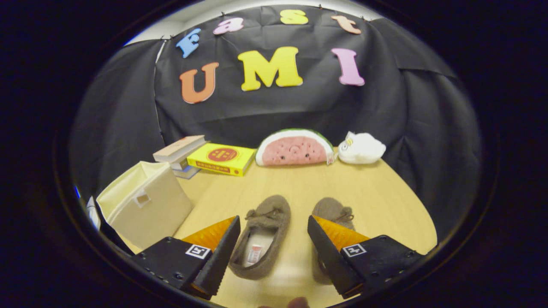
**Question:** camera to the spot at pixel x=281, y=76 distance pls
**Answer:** Roughly 65 cm from the viewpoint.

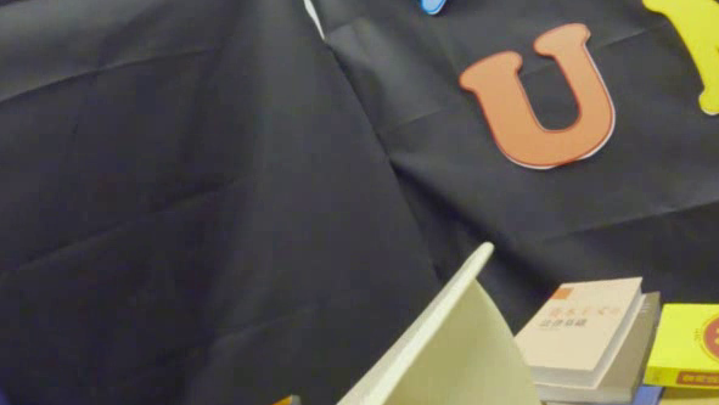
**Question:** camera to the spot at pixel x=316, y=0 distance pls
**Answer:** Roughly 106 cm from the viewpoint.

